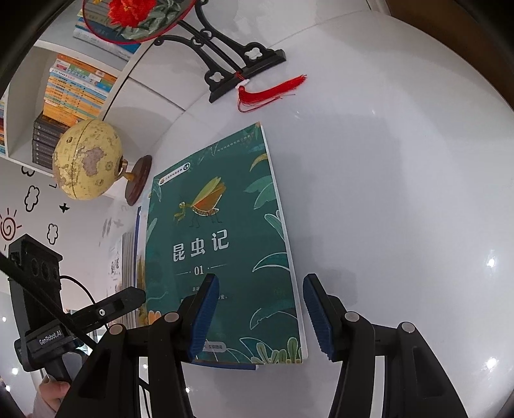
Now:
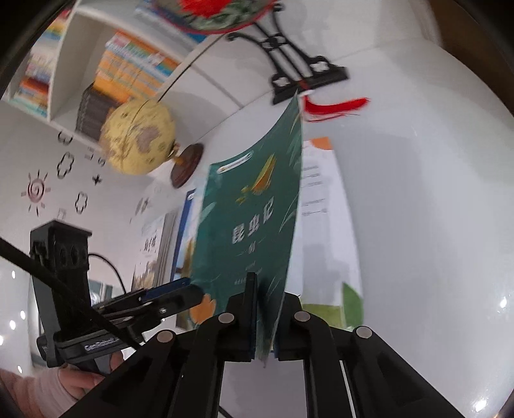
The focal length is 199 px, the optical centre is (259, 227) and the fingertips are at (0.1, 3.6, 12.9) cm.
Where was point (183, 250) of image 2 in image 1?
[137, 270]
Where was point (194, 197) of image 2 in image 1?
[141, 214]
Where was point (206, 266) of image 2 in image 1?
[155, 284]
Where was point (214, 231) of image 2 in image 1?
[159, 249]
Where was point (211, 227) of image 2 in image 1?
[156, 244]
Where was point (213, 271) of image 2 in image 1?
[161, 289]
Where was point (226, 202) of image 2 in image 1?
[166, 216]
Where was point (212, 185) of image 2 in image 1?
[155, 198]
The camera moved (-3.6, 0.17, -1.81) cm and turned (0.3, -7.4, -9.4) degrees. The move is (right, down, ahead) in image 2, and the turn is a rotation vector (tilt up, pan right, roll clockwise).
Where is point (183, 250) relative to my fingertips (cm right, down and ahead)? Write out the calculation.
In image 1: (137, 270)
Lens distortion: too large to triangulate
Estimated depth ≈ 29.4 cm
Right of the camera ≈ -11.9 cm
Down from the camera ≈ 3.6 cm
Offset = (right, down, depth) − fingertips = (-11.9, 3.6, 29.4) − (0.1, 3.6, 12.9) = (-12.0, 0.0, 16.5) cm
Between the fingers? no
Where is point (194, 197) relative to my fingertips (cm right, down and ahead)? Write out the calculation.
In image 1: (141, 214)
Lens distortion: too large to triangulate
Estimated depth ≈ 33.5 cm
Right of the camera ≈ -11.5 cm
Down from the camera ≈ -5.3 cm
Offset = (right, down, depth) − fingertips = (-11.5, -5.3, 33.5) − (0.1, 3.6, 12.9) = (-11.6, -8.9, 20.6) cm
Between the fingers? no
